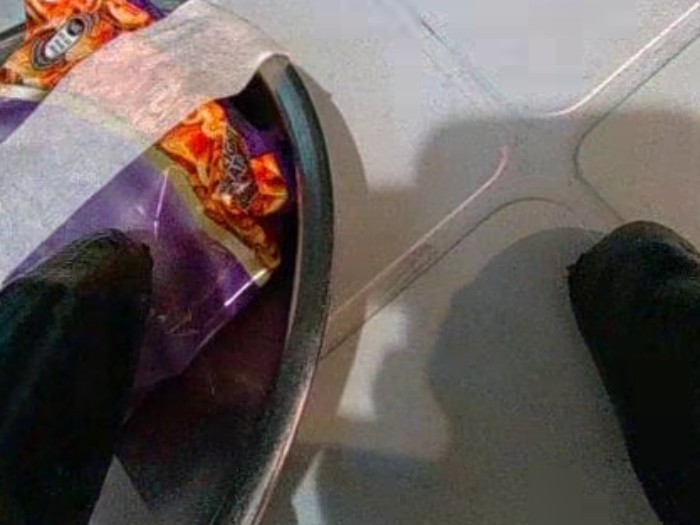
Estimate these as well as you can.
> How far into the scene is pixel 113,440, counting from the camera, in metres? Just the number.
0.087
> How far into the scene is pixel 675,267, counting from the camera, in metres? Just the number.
0.084
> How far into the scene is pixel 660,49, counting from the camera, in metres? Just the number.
0.124
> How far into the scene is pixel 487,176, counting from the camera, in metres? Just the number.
0.126
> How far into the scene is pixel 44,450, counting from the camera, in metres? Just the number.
0.067
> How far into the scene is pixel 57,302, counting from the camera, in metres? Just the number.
0.070
